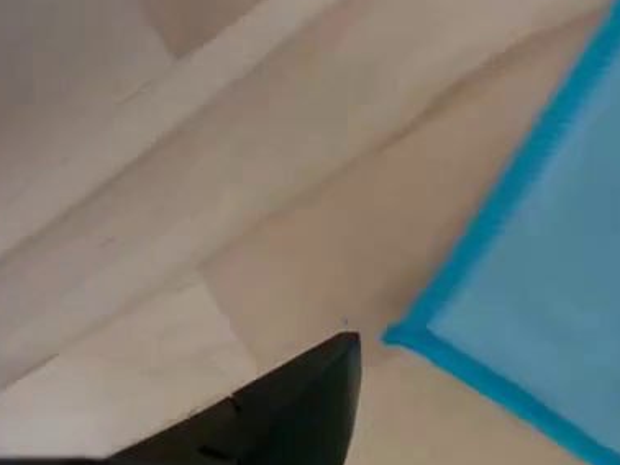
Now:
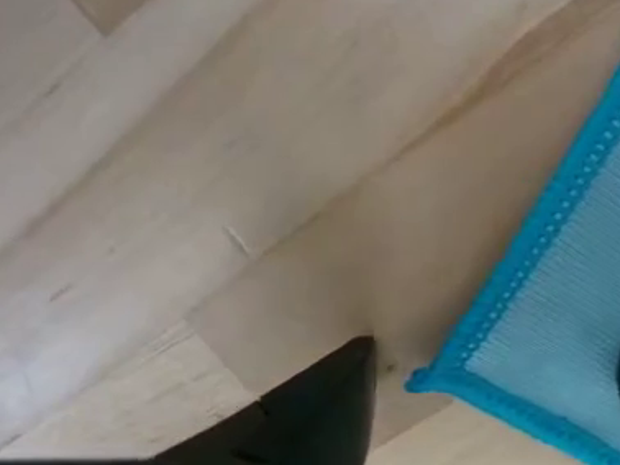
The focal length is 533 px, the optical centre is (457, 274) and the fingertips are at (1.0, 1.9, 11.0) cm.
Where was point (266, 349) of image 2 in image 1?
[259, 301]
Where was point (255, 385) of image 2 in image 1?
[243, 330]
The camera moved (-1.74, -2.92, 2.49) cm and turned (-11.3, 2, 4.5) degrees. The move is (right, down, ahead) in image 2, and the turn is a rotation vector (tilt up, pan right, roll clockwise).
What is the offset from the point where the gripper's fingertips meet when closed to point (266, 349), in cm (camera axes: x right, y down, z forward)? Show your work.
Match in image 1: (259, 301)
Lens distortion: small
Corrected for the turn = (259, 301) rotated by (11.3, -2, -4.5) degrees = (235, 212)
Disparity in y = 212 − 349 = -137 px
Pixels from centre = 212 − 274 = -62 px
Depth = (focal length × move down − pixels from centre × move ahead) ÷ disparity = (533 × (-2.92) − (-62) × 2.49) ÷ (-137) = (-1556.36 − (-154.38)) ÷ (-137) = -1401.98 ÷ (-137) = 10.2 cm
Right of the camera = (x − centre x) × depth ÷ focal length = (266 − 457) × 10.2 ÷ 533 = -3.7 cm
Down from the camera = (y − centre y) × depth ÷ focal length = (349 − 274) × 10.2 ÷ 533 = 1.4 cm
From the fingertips = (right, down, depth) − fingertips = (-3.7, 1.4, 10.2) − (1.0, 1.9, 11.0) = (-4.7, -0.5, -0.8) cm
Would closing now pinch that exact spot? maybe
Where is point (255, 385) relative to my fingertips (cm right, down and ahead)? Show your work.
Match in image 1: (243, 330)
Lens distortion: small
Corrected for the turn = (243, 330) rotated by (11.3, -2, -4.5) degrees = (223, 242)
Disparity in y = 242 − 385 = -143 px
Pixels from centre = 242 − 274 = -32 px
Depth = (focal length × move down − pixels from centre × move ahead) ÷ disparity = (533 × (-2.92) − (-32) × 2.49) ÷ (-143) = (-1556.36 − (-79.68)) ÷ (-143) = -1476.68 ÷ (-143) = 10.3 cm
Right of the camera = (x − centre x) × depth ÷ focal length = (255 − 457) × 10.3 ÷ 533 = -3.9 cm
Down from the camera = (y − centre y) × depth ÷ focal length = (385 − 274) × 10.3 ÷ 533 = 2.1 cm
From the fingertips = (right, down, depth) − fingertips = (-3.9, 2.1, 10.3) − (1.0, 1.9, 11.0) = (-4.9, 0.2, -0.7) cm
Would closing now pinch that exact spot? maybe
